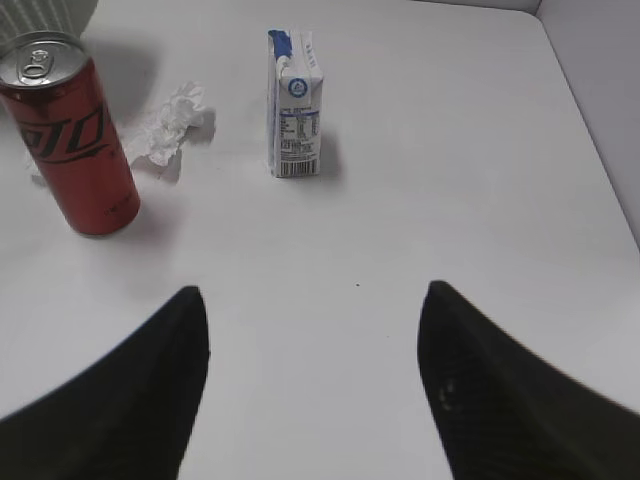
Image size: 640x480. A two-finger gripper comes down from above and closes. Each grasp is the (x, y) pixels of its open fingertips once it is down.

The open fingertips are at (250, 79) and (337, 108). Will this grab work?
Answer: Yes

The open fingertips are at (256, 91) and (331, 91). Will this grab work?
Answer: Yes

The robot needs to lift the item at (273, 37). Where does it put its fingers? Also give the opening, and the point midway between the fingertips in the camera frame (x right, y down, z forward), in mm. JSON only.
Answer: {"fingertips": [[256, 88], [327, 83]], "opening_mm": 57, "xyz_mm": [-24, -107, 388]}

